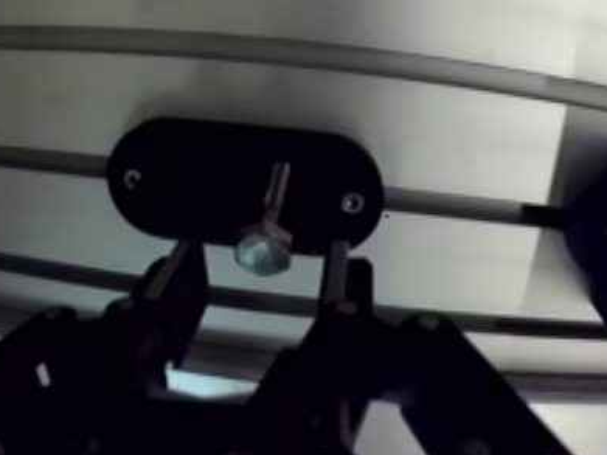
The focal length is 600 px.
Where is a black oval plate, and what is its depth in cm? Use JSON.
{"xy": [190, 179], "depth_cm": 20.7}
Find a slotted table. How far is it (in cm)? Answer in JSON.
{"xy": [320, 38], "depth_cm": 20.2}
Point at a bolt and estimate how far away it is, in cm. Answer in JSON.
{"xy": [269, 218], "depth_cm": 18.3}
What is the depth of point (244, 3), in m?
0.197
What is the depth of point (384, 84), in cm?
20.9
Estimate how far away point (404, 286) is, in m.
0.235
